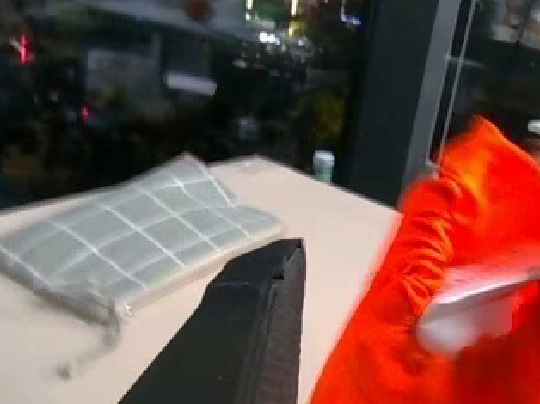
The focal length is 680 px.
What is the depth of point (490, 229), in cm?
11.8
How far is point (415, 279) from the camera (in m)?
0.110
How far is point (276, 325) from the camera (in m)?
0.079
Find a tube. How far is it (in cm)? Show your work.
Pixel: (485, 296)
Opposite edges: (447, 273), (511, 319)
Size in the image = √((511 - 447)² + (319 - 273)²) = 79 px
Real size ≈ 1.3 cm
Depth = focal length × real size / size in the image = 680 × 1.3 / 79 = 11.2 cm
